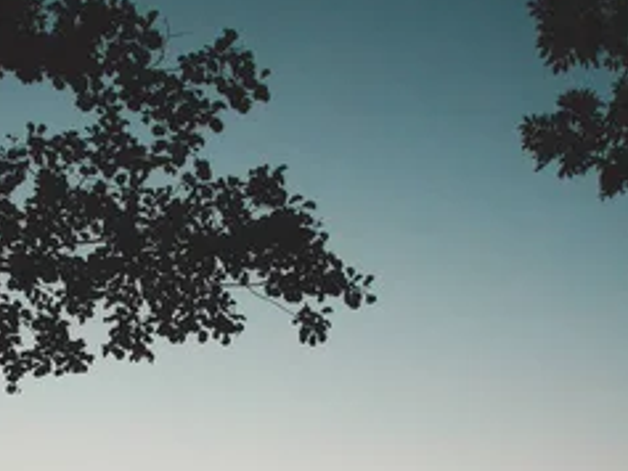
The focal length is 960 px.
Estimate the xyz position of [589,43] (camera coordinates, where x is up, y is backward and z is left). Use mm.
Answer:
(1540, -8451, -2200)

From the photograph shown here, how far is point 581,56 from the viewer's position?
8486 millimetres

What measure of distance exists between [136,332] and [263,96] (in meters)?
2.82

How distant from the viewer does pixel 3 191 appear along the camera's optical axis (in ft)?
33.1

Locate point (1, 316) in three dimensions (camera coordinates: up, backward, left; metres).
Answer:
(-0.89, -10.30, 3.47)

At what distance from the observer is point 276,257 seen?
993 centimetres

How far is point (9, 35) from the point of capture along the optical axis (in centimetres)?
915

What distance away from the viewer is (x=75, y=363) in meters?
10.5

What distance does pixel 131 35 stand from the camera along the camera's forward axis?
9629 mm

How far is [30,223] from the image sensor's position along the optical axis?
397 inches

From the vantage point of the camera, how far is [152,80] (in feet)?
32.1

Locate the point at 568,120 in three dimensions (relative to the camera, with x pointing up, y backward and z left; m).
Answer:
(0.99, -9.05, -2.20)

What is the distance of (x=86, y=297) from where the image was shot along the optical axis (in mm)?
10245
